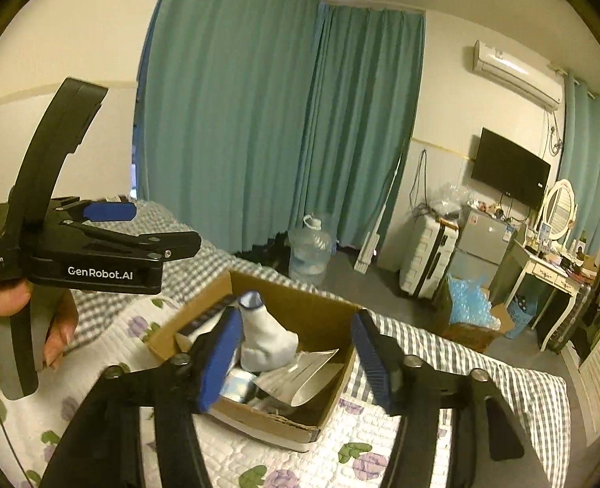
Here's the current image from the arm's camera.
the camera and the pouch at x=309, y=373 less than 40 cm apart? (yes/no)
yes
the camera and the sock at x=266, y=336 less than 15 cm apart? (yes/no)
no
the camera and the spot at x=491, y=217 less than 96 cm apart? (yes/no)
no
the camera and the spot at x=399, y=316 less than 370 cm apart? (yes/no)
yes
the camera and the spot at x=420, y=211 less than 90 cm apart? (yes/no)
no
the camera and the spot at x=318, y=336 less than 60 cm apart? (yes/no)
yes
